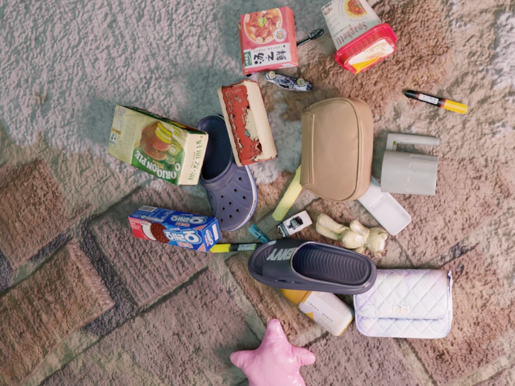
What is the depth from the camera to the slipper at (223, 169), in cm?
125.1
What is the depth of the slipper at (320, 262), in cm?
119.0
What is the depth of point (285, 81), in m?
1.20
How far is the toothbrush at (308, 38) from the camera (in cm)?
122.6
